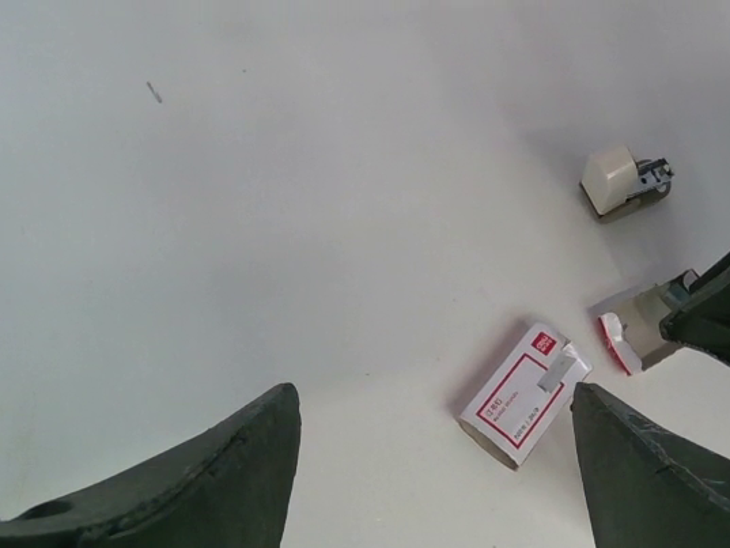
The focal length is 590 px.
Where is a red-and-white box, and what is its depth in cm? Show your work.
Position in the image: (526, 393)
Endpoints: (496, 369), (553, 415)
Size in the image = √((553 − 496)² + (415 − 369)²) = 73 px
Physical size ≈ 3.6 cm
Distance = focal length × physical size / size in the image = 590 × 3.6 / 73 = 29.1 cm
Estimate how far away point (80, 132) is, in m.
0.276
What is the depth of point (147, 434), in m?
0.251
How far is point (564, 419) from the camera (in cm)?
30.8
